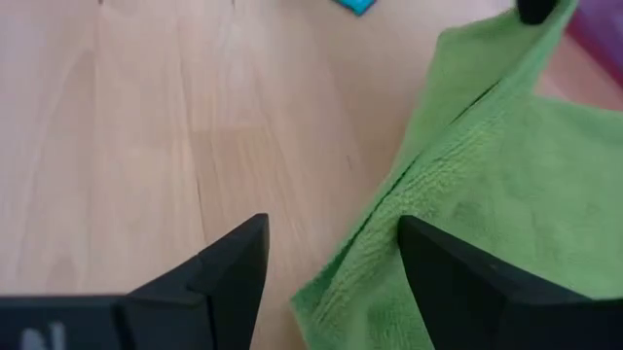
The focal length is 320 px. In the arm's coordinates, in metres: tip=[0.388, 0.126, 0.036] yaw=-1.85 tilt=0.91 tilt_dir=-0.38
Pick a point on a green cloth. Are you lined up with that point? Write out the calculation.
Green cloth: at (507, 174)
Spot straight below the gripper: (322, 264)
Offset right in the picture ≈ 0.117 m
Offset up in the picture ≈ 0.060 m
Picture right, in the arm's axes = (cos(yaw), sin(yaw)) = (cos(-1.85), sin(-1.85)) = (-0.276, -0.961)
Picture up, in the arm's axes = (-sin(yaw), cos(yaw)) = (0.961, -0.276)
Move = offset right * picture right + offset up * picture up = 0.117 * (-0.276, -0.961) + 0.060 * (0.961, -0.276) = (0.025, -0.129) m
New position = tip + move = (0.388, 0.126) + (0.025, -0.129) = (0.413, -0.003) m
Length of the move = sqrt(0.025^2 + (-0.129)^2) = 0.131 m
Lined up (within 0.02 m)? 0.131 >= 0.02, so no
